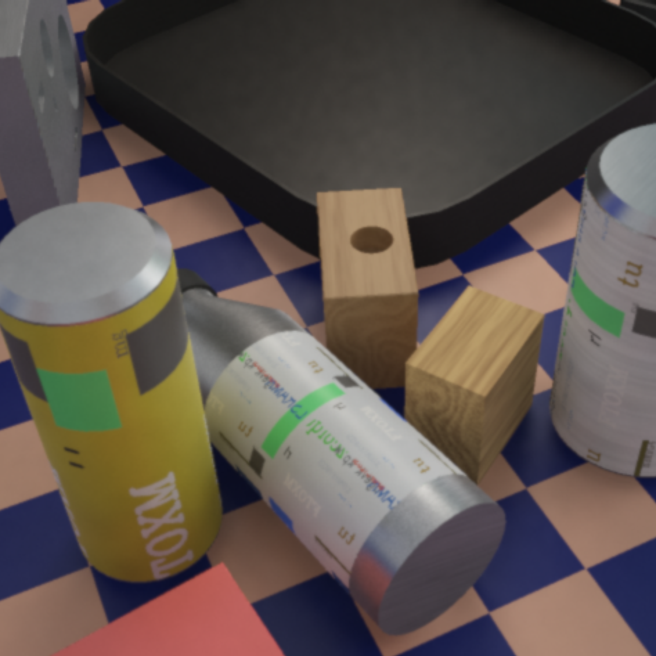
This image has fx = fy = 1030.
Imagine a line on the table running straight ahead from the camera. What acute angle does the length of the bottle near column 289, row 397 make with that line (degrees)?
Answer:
Around 35 degrees
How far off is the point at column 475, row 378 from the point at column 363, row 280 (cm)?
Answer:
Around 6.6 cm
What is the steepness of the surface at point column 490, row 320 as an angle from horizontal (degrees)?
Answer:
Around 0 degrees
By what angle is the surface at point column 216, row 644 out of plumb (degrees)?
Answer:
Around 90 degrees
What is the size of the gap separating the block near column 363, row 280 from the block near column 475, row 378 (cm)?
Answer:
Around 1.4 cm
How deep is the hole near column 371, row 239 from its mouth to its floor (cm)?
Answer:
Around 1.2 cm
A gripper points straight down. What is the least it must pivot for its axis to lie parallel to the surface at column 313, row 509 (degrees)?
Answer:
Around 29 degrees
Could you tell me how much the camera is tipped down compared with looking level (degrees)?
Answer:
Around 44 degrees
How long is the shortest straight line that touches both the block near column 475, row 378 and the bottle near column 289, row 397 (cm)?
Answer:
Around 0.9 cm
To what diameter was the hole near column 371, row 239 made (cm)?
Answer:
Around 1.8 cm
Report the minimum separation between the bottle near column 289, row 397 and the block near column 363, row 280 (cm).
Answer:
Around 0.6 cm
